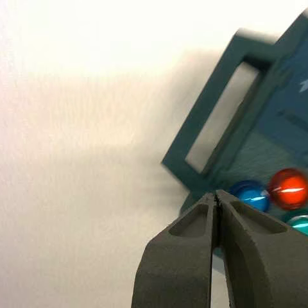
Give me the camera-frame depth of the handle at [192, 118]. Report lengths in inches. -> 8.4 inches
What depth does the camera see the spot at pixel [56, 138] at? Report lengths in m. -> 0.315 metres
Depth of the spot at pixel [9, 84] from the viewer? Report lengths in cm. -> 31.8 centimetres
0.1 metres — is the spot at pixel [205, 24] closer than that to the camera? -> No
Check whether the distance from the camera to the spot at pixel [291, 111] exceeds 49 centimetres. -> No
